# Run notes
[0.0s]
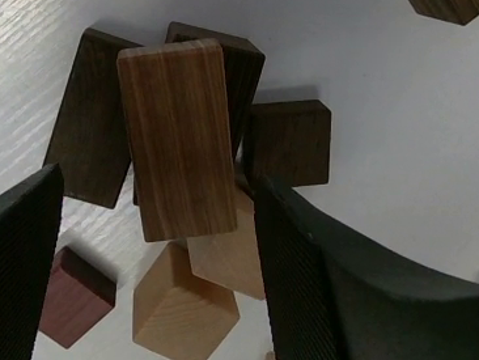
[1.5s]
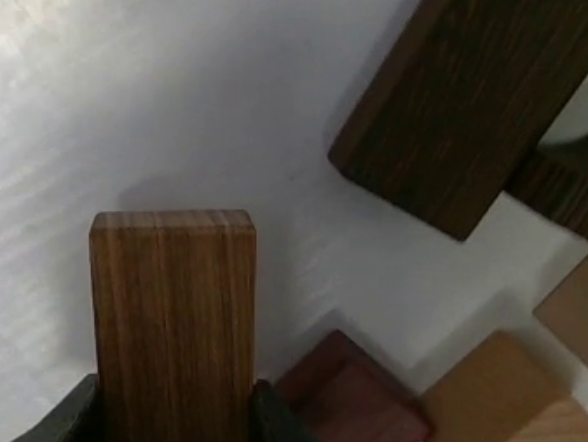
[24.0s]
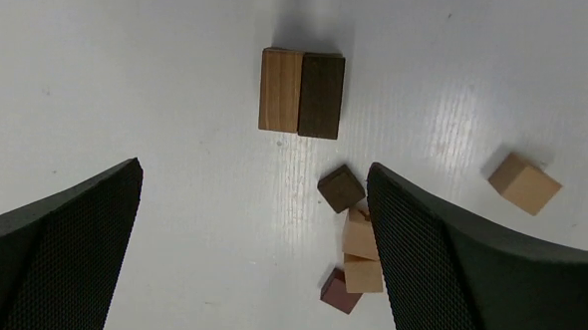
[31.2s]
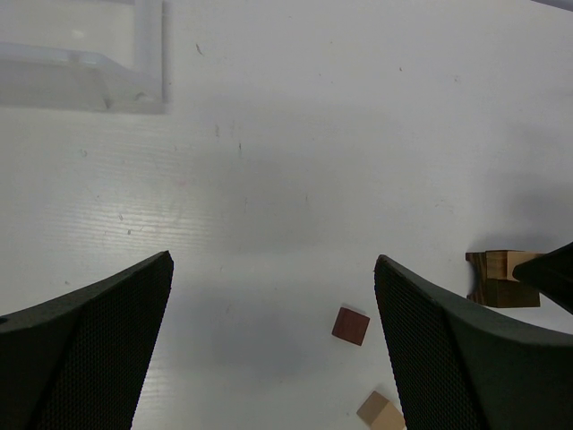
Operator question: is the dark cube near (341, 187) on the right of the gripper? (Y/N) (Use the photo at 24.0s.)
Y

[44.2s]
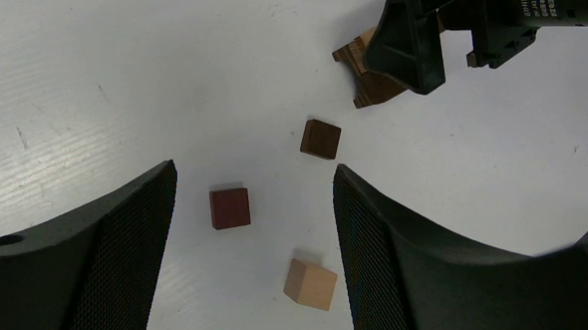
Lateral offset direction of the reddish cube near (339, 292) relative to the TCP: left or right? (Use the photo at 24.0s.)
Right

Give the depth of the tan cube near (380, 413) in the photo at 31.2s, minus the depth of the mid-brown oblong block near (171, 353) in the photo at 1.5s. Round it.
20 centimetres

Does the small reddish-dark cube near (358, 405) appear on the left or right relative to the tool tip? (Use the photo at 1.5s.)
Right

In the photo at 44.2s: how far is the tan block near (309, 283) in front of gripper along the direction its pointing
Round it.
2 centimetres

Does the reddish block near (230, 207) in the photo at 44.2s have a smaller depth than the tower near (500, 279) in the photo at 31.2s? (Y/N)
Y

